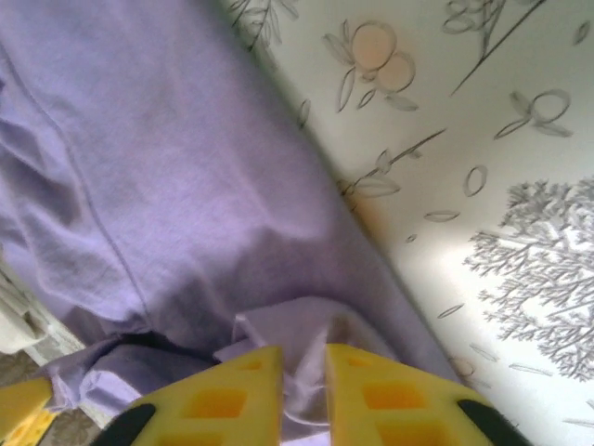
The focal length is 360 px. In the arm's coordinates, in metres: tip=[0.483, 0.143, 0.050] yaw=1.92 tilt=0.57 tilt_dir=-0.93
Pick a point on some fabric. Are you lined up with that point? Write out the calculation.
Fabric: pixel (172, 206)
Where the gripper would land: (340, 307)
Gap right in the picture ≈ -0.075 m
Gap up in the picture ≈ 0.009 m
Picture right, in the arm's axes = (cos(yaw), sin(yaw)) = (cos(1.92), sin(1.92)) = (-0.342, 0.940)
Picture up, in the arm's axes = (-sin(yaw), cos(yaw)) = (-0.940, -0.342)
Move = gap right × picture right + gap up × picture up = -0.075 × (-0.342, 0.940) + 0.009 × (-0.940, -0.342) = (0.017, -0.074) m
Goal = tip + move = (0.483, 0.143) + (0.017, -0.074) = (0.500, 0.069) m
Distance to move = √(0.017² + (-0.074)²) = 0.076 m
Lined up (within 0.02 m)? 0.076 ≥ 0.02, so no
